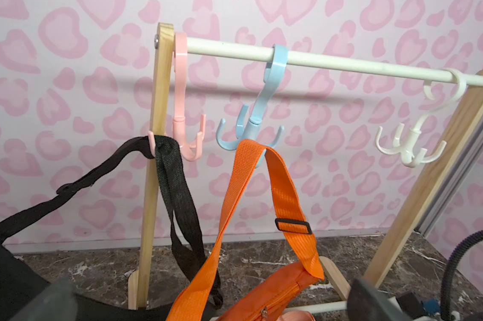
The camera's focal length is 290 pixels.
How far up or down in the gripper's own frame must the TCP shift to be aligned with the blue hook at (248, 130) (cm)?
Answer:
Down 6.1 cm.
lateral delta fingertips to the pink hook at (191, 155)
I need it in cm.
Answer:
Left 1.8 cm.
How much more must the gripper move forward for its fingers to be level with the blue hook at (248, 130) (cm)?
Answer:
23.3 cm.
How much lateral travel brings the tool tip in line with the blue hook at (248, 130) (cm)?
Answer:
Right 4.5 cm.
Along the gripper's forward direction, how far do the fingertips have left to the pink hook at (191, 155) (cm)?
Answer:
17.7 cm.
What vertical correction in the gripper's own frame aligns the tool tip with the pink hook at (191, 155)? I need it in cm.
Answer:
Down 5.9 cm.
